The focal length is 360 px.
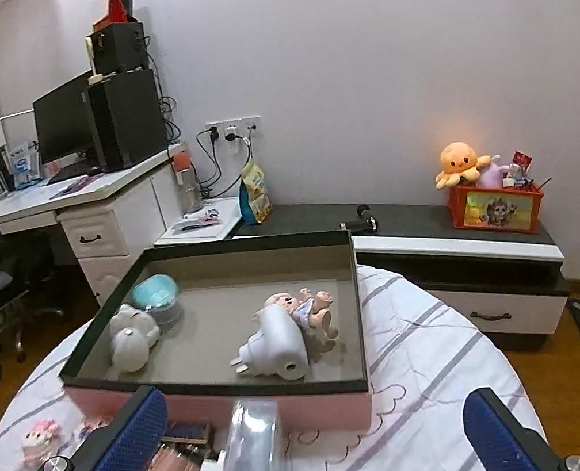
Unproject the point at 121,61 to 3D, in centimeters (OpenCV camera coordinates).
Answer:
(-64.6, -69.1, 114.3)

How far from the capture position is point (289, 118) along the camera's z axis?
53.88 inches

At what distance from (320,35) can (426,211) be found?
2.596 feet

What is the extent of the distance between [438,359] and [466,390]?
0.142 ft

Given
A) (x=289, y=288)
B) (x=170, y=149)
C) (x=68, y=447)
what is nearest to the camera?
(x=68, y=447)

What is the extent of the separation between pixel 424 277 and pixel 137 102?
4.118ft

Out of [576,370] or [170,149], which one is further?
[170,149]

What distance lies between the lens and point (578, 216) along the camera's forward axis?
3.832ft

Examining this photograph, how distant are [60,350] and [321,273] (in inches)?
14.46

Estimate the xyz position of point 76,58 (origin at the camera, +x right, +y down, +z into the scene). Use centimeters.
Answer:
(-110.7, -96.3, 143.7)

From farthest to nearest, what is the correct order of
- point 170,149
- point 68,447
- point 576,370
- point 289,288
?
point 170,149 → point 576,370 → point 289,288 → point 68,447

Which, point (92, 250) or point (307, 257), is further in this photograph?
point (92, 250)

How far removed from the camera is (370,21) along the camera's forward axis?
1.114 meters

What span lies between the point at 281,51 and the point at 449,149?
2.376 feet

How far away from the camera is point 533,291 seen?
3.221 feet

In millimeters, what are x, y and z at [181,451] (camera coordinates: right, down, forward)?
(-92, 170, 239)

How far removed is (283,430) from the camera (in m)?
0.254

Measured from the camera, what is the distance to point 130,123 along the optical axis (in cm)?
124.5

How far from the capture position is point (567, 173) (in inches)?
44.08

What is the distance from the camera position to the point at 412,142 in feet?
4.203

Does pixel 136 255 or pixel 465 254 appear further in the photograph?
pixel 136 255

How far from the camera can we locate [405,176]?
1347 mm

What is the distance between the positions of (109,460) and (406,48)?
137.8 centimetres
